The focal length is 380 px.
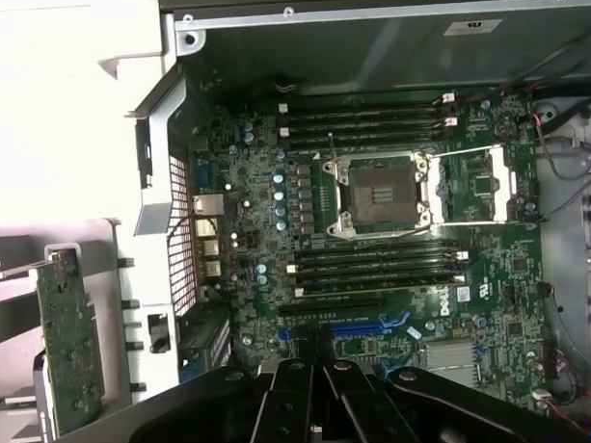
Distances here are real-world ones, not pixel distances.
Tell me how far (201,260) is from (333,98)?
18.2 cm

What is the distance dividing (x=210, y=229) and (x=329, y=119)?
0.462 ft

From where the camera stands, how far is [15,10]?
1.136 feet

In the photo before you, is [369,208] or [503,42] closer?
[503,42]

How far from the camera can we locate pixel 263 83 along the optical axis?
11.98 inches

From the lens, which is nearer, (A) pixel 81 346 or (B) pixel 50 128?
(A) pixel 81 346

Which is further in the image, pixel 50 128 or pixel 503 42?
pixel 50 128

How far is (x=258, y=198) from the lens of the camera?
0.34 m

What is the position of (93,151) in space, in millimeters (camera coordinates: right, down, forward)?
(-189, -65, 350)

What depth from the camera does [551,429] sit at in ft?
0.25

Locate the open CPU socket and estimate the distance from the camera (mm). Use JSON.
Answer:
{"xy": [384, 191], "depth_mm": 339}

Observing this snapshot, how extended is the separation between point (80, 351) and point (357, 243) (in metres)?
0.25

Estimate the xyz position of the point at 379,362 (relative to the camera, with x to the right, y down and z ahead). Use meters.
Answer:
(0.076, 0.128, 0.343)

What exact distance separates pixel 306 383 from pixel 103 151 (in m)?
0.33

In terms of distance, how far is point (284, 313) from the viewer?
1.092 ft

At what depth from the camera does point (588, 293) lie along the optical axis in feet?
1.20

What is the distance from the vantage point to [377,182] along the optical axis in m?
0.34

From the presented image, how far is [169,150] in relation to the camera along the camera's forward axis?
8.01 inches
